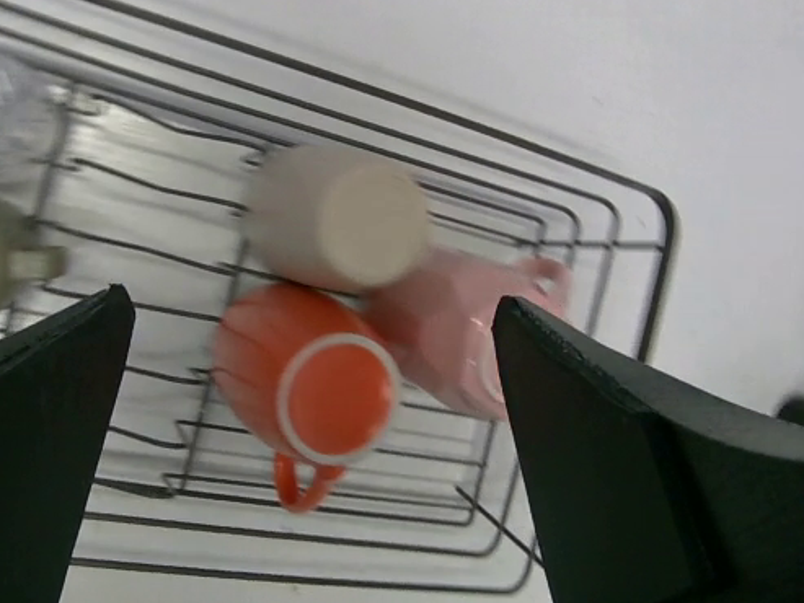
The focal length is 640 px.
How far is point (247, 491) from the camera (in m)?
0.394
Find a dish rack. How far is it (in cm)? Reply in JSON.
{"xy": [178, 105], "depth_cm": 37.0}
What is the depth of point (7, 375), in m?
0.094
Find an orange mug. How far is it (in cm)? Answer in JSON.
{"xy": [304, 372], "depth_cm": 26.8}
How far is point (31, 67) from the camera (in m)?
0.345
